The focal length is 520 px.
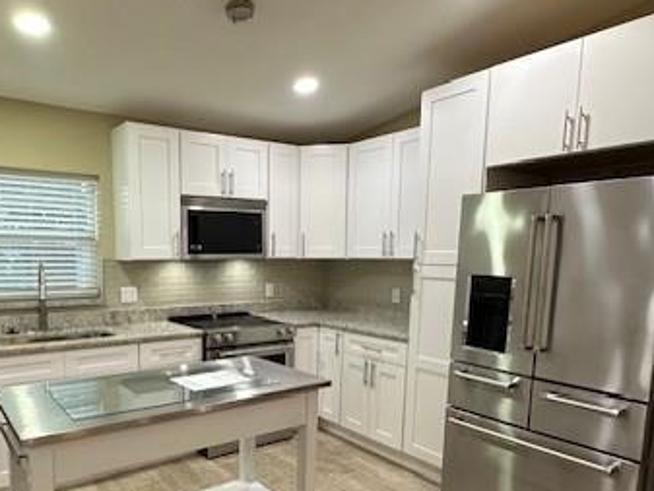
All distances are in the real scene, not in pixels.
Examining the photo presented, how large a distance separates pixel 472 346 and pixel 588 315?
23.9 inches

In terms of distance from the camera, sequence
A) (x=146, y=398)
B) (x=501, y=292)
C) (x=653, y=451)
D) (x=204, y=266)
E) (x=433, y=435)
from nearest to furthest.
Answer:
(x=146, y=398) → (x=653, y=451) → (x=501, y=292) → (x=433, y=435) → (x=204, y=266)

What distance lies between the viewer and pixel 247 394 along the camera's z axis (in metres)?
2.03

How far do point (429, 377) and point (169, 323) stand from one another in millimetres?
1991

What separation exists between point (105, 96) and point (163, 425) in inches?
102

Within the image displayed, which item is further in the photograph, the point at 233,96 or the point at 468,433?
the point at 233,96

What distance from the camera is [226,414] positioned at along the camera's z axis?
2.02 m

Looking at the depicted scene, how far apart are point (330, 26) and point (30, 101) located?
6.79 feet

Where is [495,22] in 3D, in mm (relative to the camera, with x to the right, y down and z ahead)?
(899, -1203, 3263)

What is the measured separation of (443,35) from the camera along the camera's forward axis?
337 centimetres

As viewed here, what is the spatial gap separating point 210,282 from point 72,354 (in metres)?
1.58

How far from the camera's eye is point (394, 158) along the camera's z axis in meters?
4.16

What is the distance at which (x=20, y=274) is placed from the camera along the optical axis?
3416 millimetres

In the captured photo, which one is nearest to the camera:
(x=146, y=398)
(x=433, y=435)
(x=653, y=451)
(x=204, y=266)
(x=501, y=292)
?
(x=146, y=398)

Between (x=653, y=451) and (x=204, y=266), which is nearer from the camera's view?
(x=653, y=451)

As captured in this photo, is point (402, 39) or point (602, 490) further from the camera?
point (402, 39)

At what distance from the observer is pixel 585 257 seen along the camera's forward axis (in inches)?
98.8

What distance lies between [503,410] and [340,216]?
2.24m

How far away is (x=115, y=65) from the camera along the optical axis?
3.20 meters

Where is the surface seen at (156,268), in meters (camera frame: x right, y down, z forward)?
(-1.40, 0.20, 4.07)

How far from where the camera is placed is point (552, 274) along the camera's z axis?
8.49 ft

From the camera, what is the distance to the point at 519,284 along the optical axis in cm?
271

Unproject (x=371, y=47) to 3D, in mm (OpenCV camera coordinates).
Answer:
(237, -1173, 3440)
